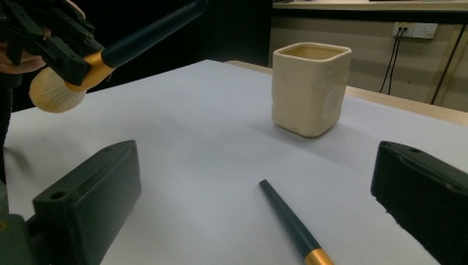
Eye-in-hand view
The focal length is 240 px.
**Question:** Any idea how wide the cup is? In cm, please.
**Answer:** 9.7 centimetres

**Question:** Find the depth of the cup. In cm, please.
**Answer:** 28.6 centimetres

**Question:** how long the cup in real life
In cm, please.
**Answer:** 13.5 centimetres

